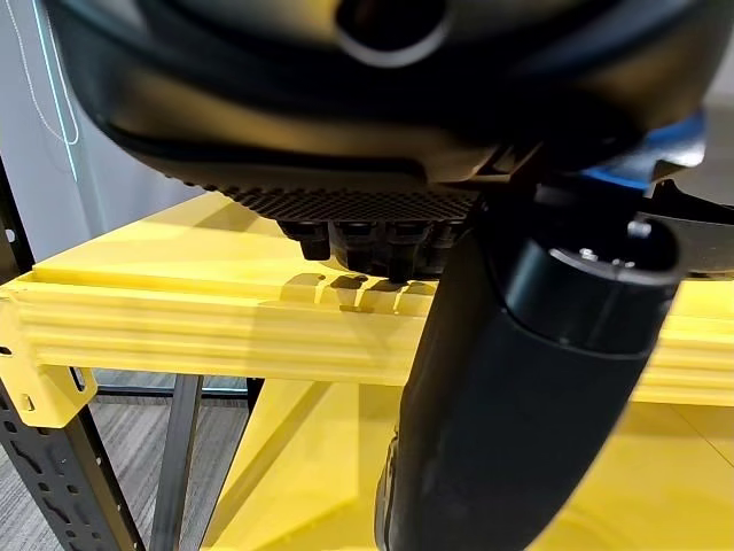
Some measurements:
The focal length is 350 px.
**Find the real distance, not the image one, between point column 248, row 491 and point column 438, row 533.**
49.7 cm

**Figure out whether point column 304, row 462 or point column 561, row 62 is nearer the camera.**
point column 561, row 62

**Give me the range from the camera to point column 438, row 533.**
6.3 cm

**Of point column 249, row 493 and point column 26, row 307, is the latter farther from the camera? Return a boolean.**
false

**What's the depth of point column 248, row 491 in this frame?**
46.5 cm

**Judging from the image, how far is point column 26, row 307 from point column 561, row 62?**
24.8 cm

